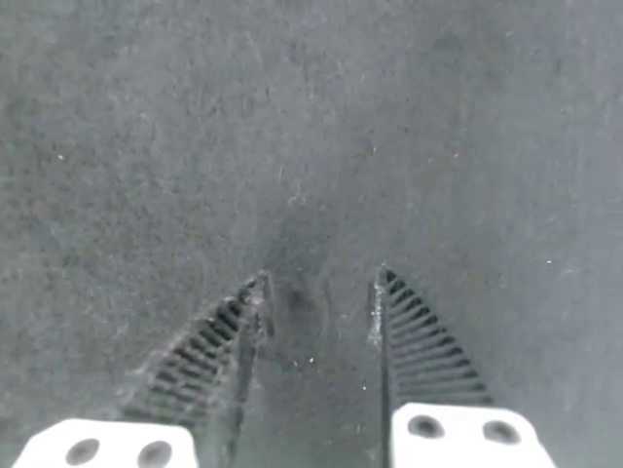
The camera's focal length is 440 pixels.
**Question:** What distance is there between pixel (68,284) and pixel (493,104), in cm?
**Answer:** 15.0 cm

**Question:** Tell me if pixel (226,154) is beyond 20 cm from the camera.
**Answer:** No

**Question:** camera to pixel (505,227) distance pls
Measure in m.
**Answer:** 0.166 m

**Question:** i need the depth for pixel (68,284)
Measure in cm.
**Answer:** 12.7 cm

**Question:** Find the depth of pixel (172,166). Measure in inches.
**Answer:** 5.1 in

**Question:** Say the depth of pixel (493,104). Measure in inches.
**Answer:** 6.2 in

